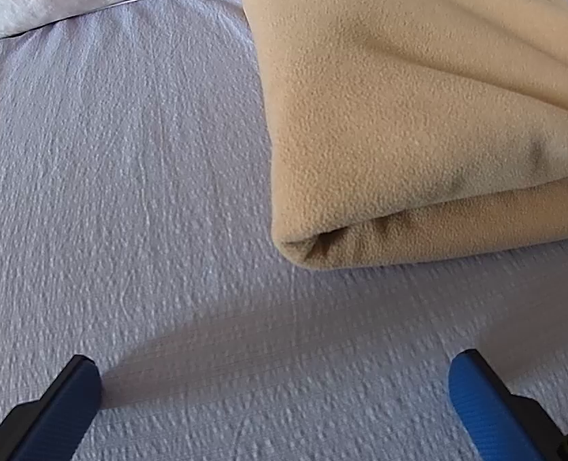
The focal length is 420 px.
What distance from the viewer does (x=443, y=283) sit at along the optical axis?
0.434ft

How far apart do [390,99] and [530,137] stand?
0.145 ft

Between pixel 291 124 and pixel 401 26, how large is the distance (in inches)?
2.35

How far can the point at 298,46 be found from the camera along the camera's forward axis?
0.126 metres

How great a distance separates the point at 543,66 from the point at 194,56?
6.85 inches

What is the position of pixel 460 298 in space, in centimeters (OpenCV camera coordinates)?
(5.8, 2.2, 12.9)

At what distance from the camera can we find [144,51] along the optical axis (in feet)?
0.721

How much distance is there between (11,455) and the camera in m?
0.061

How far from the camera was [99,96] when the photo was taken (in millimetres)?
194

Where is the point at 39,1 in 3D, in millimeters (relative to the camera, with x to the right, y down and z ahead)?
(-171, -165, 227)

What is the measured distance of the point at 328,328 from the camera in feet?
0.404

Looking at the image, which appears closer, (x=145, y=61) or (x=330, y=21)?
(x=330, y=21)

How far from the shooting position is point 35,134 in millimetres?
178

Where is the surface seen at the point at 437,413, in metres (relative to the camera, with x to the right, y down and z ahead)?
(0.044, 0.052, 0.107)

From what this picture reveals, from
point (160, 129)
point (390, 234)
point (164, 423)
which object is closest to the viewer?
point (164, 423)

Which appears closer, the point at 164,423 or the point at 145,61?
the point at 164,423

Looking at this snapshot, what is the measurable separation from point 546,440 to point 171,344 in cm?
10.3

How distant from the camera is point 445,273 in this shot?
13.5 cm

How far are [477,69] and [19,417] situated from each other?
0.164 m

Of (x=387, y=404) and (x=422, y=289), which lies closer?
(x=387, y=404)

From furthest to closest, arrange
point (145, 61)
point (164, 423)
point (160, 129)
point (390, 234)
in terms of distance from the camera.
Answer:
point (145, 61)
point (160, 129)
point (390, 234)
point (164, 423)

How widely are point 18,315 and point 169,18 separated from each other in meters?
0.213

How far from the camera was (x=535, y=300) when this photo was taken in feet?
0.419
